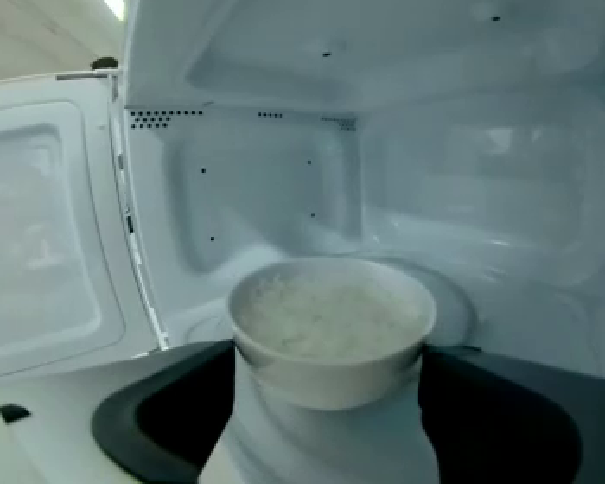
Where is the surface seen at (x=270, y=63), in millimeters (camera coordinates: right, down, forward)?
(-23, -115, 147)

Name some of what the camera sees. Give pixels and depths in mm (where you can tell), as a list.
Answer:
- cavity floor (538, 324): 140 mm
- glass turntable (457, 310)

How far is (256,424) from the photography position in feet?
0.368

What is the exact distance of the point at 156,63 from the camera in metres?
0.101

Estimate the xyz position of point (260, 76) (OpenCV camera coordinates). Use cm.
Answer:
(-3.2, -11.7, 16.6)

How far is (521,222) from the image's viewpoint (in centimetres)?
20.2

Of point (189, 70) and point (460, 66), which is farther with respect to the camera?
point (460, 66)

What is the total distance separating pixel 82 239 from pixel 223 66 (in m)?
0.161

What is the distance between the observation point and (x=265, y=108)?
0.227 meters

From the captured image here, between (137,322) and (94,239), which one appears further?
(137,322)

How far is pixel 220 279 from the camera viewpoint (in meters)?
0.240

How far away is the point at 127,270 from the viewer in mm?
192

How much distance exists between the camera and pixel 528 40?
0.098 meters

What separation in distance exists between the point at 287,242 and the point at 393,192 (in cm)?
14.5

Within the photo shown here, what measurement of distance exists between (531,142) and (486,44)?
0.356 feet

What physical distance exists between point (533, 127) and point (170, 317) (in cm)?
35.5

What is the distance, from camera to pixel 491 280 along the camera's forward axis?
0.663ft

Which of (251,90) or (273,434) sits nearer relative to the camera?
(273,434)
